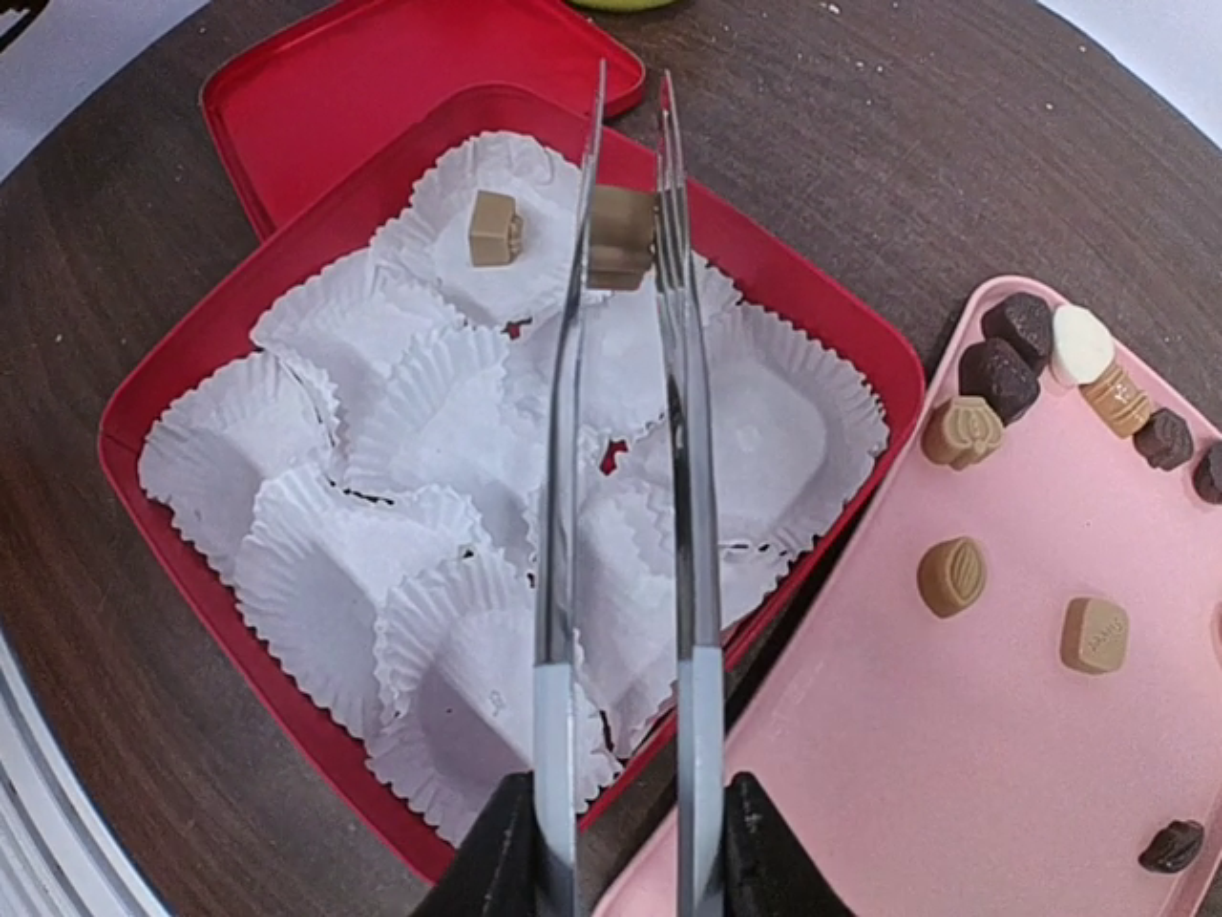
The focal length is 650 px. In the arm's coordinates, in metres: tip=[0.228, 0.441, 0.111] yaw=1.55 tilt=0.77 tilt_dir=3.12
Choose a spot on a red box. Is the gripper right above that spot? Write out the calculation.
Red box: at (163, 411)
Spot straight below the gripper: (631, 769)
Gap right in the image: about -0.153 m
Gap up in the image: about 0.098 m
Image right, in the arm's axes = (cos(yaw), sin(yaw)) = (cos(1.55), sin(1.55)) = (0.021, 1.000)
Image up, in the arm's axes = (-sin(yaw), cos(yaw)) = (-1.000, 0.021)
Move = gap right * image right + gap up * image up = -0.153 * (0.021, 1.000) + 0.098 * (-1.000, 0.021) = (-0.101, -0.151) m
Goal = tip + move = (0.228, 0.441) + (-0.101, -0.151) = (0.127, 0.290) m
Length of the move = sqrt((-0.101)^2 + (-0.151)^2) = 0.182 m
Lined up (within 0.02 m)? 0.182 >= 0.02, so no
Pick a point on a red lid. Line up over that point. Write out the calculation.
Red lid: at (363, 77)
Spot straight below the gripper: (631, 769)
Gap right in the image: about -0.130 m
Gap up in the image: about 0.298 m
Image right, in the arm's axes = (cos(yaw), sin(yaw)) = (cos(1.55), sin(1.55)) = (0.021, 1.000)
Image up, in the arm's axes = (-sin(yaw), cos(yaw)) = (-1.000, 0.021)
Move = gap right * image right + gap up * image up = -0.130 * (0.021, 1.000) + 0.298 * (-1.000, 0.021) = (-0.301, -0.124) m
Goal = tip + move = (0.228, 0.441) + (-0.301, -0.124) = (-0.073, 0.317) m
Length of the move = sqrt((-0.301)^2 + (-0.124)^2) = 0.326 m
Lined up to begin with (within 0.02 m)? 0.326 >= 0.02, so no
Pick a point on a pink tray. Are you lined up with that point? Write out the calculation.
Pink tray: at (898, 784)
Spot straight below the gripper: (631, 769)
Gap right in the image: about 0.084 m
Gap up in the image: about -0.018 m
Image right, in the arm's axes = (cos(yaw), sin(yaw)) = (cos(1.55), sin(1.55)) = (0.021, 1.000)
Image up, in the arm's axes = (-sin(yaw), cos(yaw)) = (-1.000, 0.021)
Move = gap right * image right + gap up * image up = 0.084 * (0.021, 1.000) + (-0.018) * (-1.000, 0.021) = (0.020, 0.084) m
Goal = tip + move = (0.228, 0.441) + (0.020, 0.084) = (0.248, 0.525) m
Length of the move = sqrt(0.020^2 + 0.084^2) = 0.086 m
Lined up (within 0.02 m)? 0.086 >= 0.02, so no
